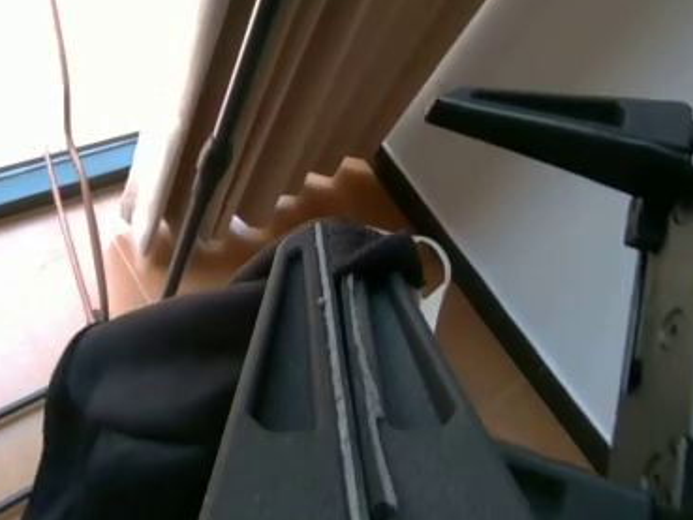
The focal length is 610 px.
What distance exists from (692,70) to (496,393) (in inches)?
35.32

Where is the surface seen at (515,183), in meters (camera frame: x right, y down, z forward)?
(0.423, -0.196, 1.619)

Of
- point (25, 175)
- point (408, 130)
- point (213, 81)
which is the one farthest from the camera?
point (408, 130)

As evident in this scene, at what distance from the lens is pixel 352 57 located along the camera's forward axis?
4.393 ft

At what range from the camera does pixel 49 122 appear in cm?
139.2

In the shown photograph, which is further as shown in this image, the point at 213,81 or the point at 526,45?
the point at 526,45

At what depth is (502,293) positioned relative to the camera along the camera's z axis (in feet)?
5.774

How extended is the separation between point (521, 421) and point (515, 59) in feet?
3.048

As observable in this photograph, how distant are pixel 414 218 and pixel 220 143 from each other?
131.3 cm

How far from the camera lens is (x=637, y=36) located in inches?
51.03

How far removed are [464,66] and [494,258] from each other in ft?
1.696

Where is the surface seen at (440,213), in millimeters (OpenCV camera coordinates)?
(268, -138, 1845)

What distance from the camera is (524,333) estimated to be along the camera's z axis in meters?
1.741

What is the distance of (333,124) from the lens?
1.496 metres

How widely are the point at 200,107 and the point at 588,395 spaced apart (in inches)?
47.78

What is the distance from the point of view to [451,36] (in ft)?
5.082

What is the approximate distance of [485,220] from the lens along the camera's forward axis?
172.7cm

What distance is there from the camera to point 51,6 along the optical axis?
1154mm

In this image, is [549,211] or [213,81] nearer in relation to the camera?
[213,81]

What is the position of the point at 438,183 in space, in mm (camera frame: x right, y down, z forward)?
(258, -223, 1816)

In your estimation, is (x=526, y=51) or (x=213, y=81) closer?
(x=213, y=81)

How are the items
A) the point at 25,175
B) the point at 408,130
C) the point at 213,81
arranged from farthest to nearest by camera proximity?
1. the point at 408,130
2. the point at 25,175
3. the point at 213,81

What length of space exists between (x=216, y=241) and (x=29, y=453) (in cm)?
69.3
